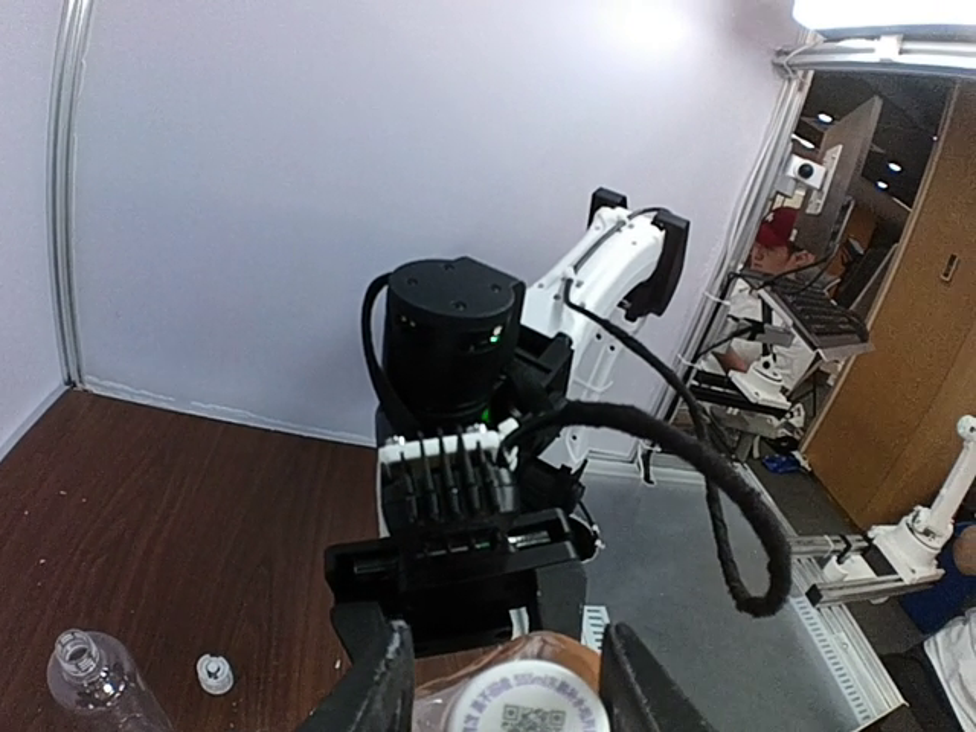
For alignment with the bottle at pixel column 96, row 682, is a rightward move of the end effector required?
nope
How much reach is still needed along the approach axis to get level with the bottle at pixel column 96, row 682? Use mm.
about 53 millimetres
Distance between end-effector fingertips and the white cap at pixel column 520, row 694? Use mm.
about 14 millimetres
